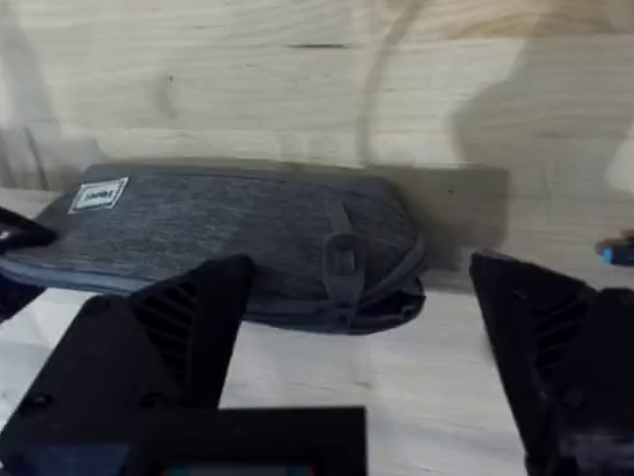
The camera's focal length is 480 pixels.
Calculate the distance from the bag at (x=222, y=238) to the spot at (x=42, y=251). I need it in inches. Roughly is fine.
Approx. 4 inches
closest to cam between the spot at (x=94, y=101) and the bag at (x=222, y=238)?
The bag at (x=222, y=238)
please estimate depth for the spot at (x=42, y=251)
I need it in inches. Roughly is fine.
Approx. 10 inches
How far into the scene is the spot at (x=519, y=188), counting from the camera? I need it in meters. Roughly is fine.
Approx. 0.24 meters
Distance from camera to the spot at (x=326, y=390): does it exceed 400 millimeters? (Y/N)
N
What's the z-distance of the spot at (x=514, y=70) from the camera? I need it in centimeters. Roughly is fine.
Approx. 22 centimeters
